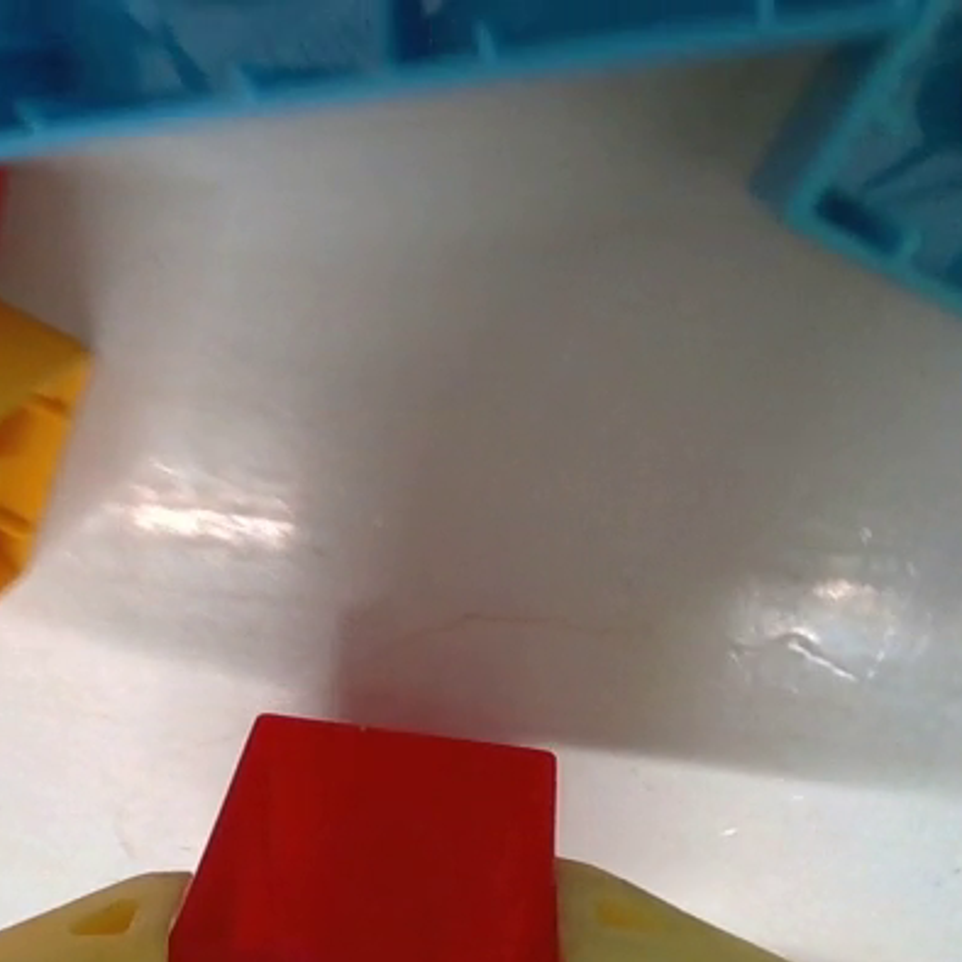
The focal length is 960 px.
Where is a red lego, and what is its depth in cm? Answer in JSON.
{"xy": [367, 941], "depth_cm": 7.7}
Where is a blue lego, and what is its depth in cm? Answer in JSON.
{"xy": [958, 157], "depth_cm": 7.3}
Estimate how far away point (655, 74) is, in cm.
7.8
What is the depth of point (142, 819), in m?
0.132
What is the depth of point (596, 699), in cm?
10.7
